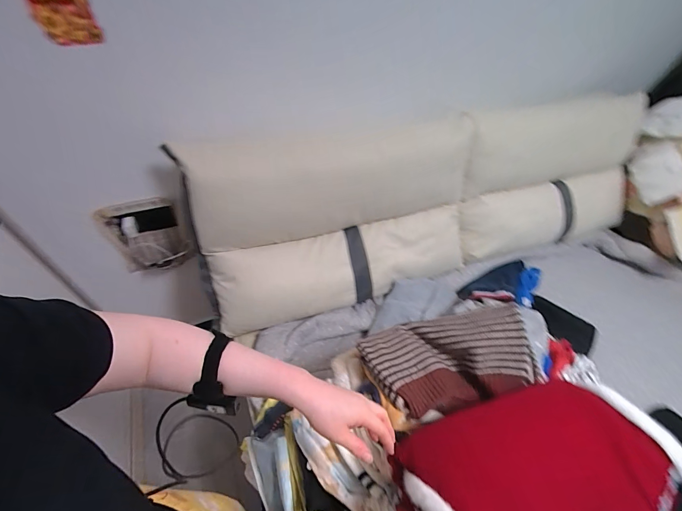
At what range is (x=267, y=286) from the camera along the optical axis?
40.35 inches

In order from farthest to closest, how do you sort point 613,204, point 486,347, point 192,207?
point 613,204
point 192,207
point 486,347

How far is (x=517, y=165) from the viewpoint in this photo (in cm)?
123.8

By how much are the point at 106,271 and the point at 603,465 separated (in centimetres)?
150.7

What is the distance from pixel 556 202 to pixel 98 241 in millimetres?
1746

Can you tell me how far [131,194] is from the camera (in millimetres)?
1063

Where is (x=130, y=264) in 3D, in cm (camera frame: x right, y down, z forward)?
(-78.9, 3.3, 116.7)

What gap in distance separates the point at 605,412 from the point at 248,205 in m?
0.927

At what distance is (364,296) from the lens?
3.711 feet

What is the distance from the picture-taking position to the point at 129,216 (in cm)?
102.0

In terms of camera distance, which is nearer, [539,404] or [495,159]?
[539,404]

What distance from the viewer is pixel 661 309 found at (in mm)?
1267

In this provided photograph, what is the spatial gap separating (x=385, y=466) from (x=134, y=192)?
1099mm

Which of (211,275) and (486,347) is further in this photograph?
(211,275)

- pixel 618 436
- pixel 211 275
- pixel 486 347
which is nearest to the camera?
pixel 618 436

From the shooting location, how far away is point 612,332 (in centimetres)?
120.4

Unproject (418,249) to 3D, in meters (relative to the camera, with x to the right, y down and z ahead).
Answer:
(0.284, -0.021, 1.136)

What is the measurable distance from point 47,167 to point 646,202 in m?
2.234

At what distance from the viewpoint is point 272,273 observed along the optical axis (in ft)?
3.348

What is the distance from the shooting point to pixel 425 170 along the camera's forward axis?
3.407 feet

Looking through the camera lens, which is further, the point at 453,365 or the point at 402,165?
the point at 402,165

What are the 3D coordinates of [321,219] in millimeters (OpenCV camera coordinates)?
(-66, -124, 1054)

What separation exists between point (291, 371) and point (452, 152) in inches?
34.65
